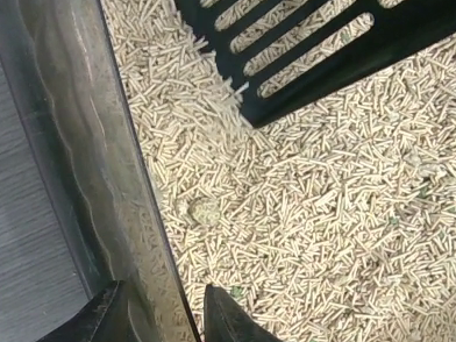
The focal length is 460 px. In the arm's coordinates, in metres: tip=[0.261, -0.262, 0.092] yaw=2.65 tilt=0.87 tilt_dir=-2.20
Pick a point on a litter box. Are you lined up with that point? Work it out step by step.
Litter box: pixel (42, 5)
Spot straight below the gripper: (163, 292)
Offset right in the image ≈ -0.037 m
Offset up in the image ≈ 0.079 m
Image right, in the arm's axes = (cos(yaw), sin(yaw)) = (cos(2.65), sin(2.65)) = (-0.882, 0.472)
Image up, in the arm's axes = (-sin(yaw), cos(yaw)) = (-0.472, -0.882)
Move = offset right * image right + offset up * image up = -0.037 * (-0.882, 0.472) + 0.079 * (-0.472, -0.882) = (-0.005, -0.087) m
Goal = tip + move = (0.261, -0.262) + (-0.005, -0.087) = (0.256, -0.349) m
Length of the move = sqrt((-0.005)^2 + (-0.087)^2) = 0.087 m
Lined up (within 0.02 m)? 0.087 >= 0.02, so no
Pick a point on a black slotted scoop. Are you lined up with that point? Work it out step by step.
Black slotted scoop: pixel (434, 12)
Spot straight below the gripper: (163, 292)
Offset right in the image ≈ 0.078 m
Offset up in the image ≈ 0.087 m
Image right, in the arm's axes = (cos(yaw), sin(yaw)) = (cos(2.65), sin(2.65)) = (-0.882, 0.472)
Image up, in the arm's axes = (-sin(yaw), cos(yaw)) = (-0.472, -0.882)
Move = offset right * image right + offset up * image up = 0.078 * (-0.882, 0.472) + 0.087 * (-0.472, -0.882) = (-0.110, -0.040) m
Goal = tip + move = (0.261, -0.262) + (-0.110, -0.040) = (0.151, -0.302) m
Length of the move = sqrt((-0.110)^2 + (-0.040)^2) = 0.117 m
Lined up (within 0.02 m)? 0.117 >= 0.02, so no
